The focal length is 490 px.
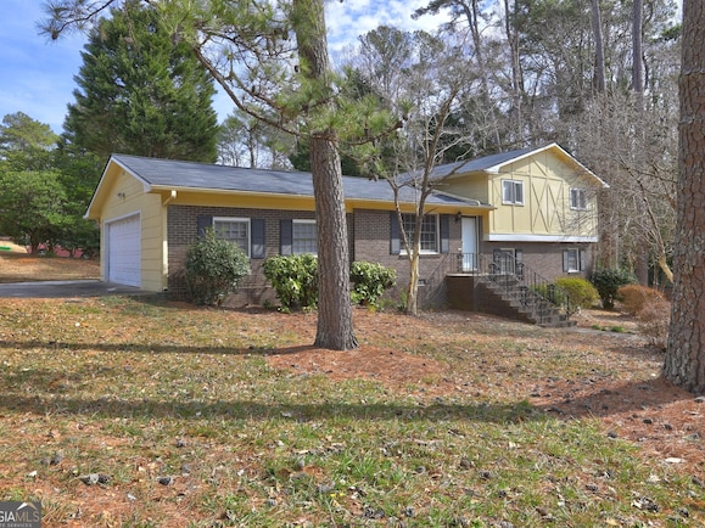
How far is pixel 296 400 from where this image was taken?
4956 mm

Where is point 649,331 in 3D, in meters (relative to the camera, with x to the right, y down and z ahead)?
(5.96, 1.36, 9.93)

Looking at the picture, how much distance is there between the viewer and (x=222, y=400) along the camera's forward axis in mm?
4846

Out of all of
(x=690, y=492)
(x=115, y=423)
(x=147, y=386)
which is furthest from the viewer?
(x=147, y=386)

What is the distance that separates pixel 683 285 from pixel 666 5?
30747mm

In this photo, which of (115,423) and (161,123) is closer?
(115,423)

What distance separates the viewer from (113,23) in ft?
24.4

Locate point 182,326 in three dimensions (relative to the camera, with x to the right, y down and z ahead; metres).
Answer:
(-3.08, 1.13, 8.93)

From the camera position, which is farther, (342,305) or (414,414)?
(342,305)

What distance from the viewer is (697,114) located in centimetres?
513

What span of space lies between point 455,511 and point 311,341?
5532 millimetres

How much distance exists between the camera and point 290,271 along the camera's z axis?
476 inches

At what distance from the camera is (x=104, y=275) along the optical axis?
1652 centimetres

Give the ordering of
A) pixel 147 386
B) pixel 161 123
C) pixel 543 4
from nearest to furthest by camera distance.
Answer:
pixel 147 386
pixel 161 123
pixel 543 4

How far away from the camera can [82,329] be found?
799 centimetres

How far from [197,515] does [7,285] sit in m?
14.9

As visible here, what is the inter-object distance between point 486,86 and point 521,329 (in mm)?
8140

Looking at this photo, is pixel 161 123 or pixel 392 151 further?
pixel 161 123

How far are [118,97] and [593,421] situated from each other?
25801 millimetres

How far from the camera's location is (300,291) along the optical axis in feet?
39.8

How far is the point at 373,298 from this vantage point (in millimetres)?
13962

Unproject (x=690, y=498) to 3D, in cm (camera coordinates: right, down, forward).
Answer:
(220, 152, 321)

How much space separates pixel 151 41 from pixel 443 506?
2661 centimetres
